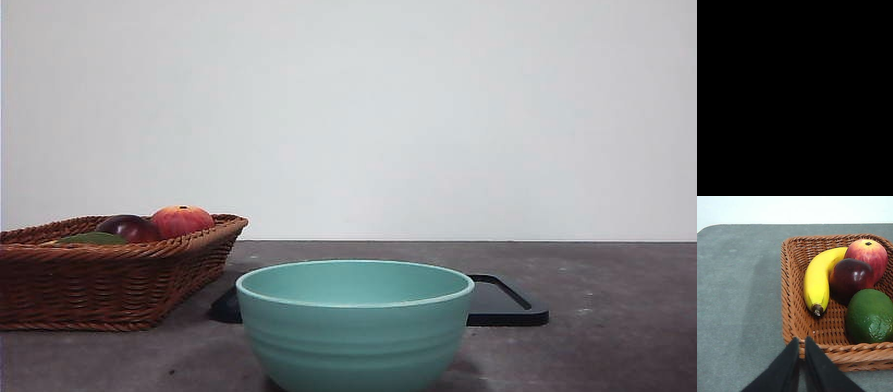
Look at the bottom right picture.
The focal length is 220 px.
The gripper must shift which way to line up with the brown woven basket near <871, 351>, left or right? right
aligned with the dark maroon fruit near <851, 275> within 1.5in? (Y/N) N
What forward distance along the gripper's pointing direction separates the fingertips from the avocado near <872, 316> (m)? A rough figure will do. 0.10m
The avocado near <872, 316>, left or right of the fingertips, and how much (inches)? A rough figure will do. 3in to the right
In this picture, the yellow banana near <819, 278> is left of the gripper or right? right
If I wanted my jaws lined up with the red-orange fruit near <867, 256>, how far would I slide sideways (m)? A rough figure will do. 0.10m to the right
